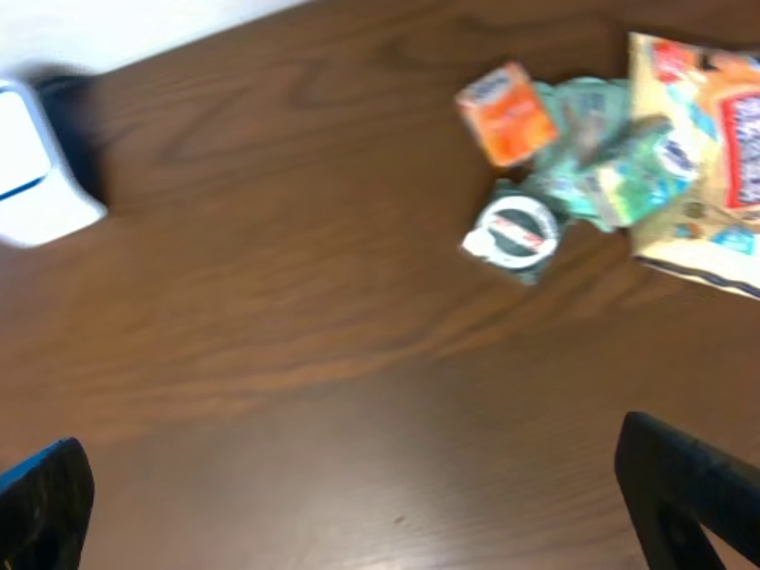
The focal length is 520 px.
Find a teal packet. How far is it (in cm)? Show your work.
Position in the image: (513, 238)
Endpoints: (498, 267), (538, 193)
Size in pixels = √((538 − 498)² + (267 − 193)²) = 84 px
True size ≈ 6.5 cm
Distance from the camera = focal length × true size / size in pixels = 520 × 6.5 / 84 = 40.2 cm
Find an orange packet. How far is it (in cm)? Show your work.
Position in the image: (499, 103)
Endpoints: (485, 77), (530, 155)
Size in pixels = √((530 − 485)² + (155 − 77)²) = 90 px
True size ≈ 7.7 cm
Distance from the camera = focal length × true size / size in pixels = 520 × 7.7 / 90 = 44.5 cm
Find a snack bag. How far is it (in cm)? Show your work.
Position in the image: (725, 236)
Endpoints: (718, 50), (720, 286)
Size in pixels = √((720 − 718)² + (286 − 50)²) = 236 px
True size ≈ 17.6 cm
Distance from the camera = focal length × true size / size in pixels = 520 × 17.6 / 236 = 38.8 cm
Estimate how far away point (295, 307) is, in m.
0.454
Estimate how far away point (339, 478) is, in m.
0.429
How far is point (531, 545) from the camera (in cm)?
40.0
